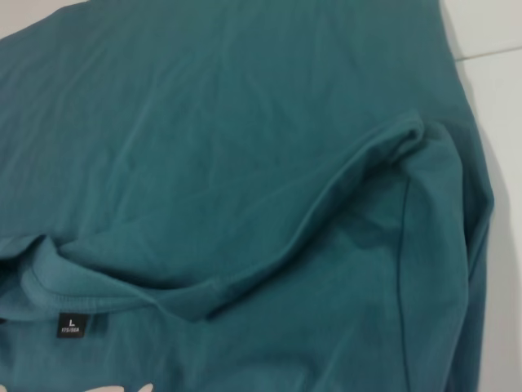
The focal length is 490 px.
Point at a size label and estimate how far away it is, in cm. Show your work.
Position in the image: (72, 324)
Edge pixels: (58, 325), (84, 326)
Apparent size = √((84 - 58)² + (326 - 325)²) = 26 px
Actual size ≈ 1.4 cm
Depth = focal length × actual size / apparent size = 490 × 1.4 / 26 = 26.4 cm
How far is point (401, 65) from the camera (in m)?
0.307
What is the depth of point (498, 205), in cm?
23.9
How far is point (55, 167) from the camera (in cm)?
38.6
